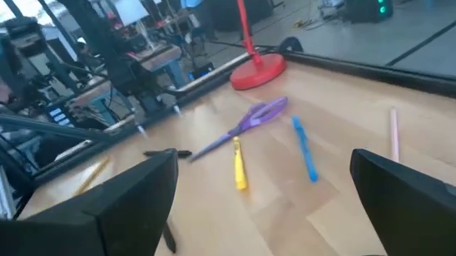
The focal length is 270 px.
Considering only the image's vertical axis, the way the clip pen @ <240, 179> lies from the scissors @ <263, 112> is down.
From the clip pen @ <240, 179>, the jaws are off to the right as seen in the photo.
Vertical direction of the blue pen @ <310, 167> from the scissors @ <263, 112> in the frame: down
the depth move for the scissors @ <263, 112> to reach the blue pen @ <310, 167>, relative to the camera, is closer
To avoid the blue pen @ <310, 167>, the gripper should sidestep left.
